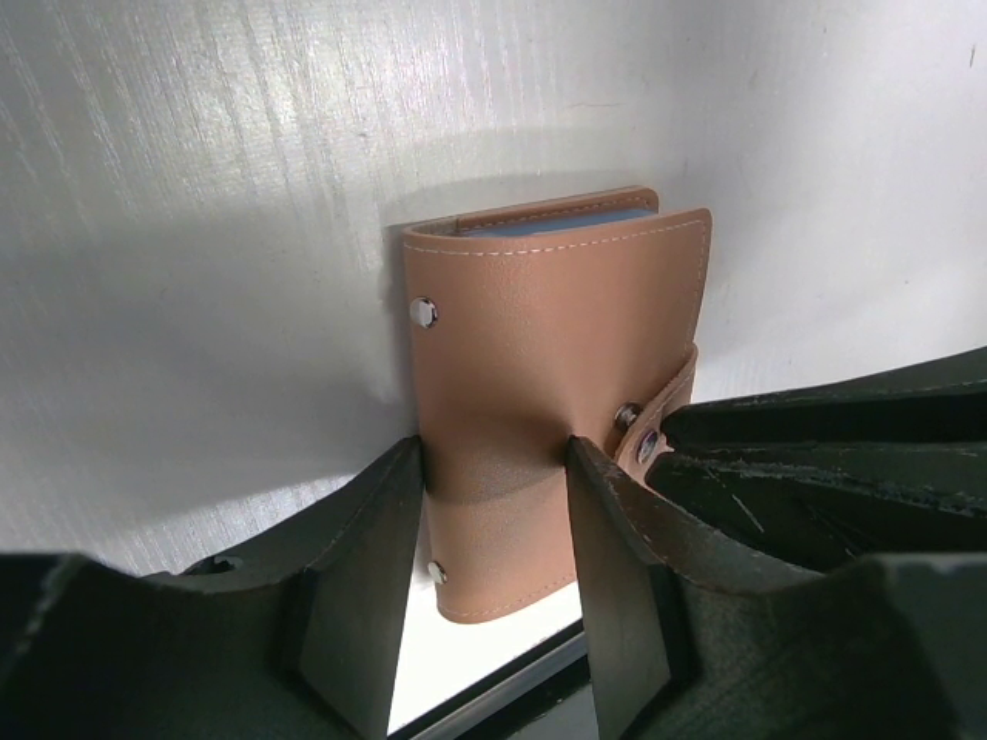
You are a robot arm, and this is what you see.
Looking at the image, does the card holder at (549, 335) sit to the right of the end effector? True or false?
true

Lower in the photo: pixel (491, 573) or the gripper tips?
pixel (491, 573)

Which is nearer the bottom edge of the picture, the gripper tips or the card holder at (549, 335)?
the gripper tips

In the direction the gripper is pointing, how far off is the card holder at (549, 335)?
1.0 centimeters

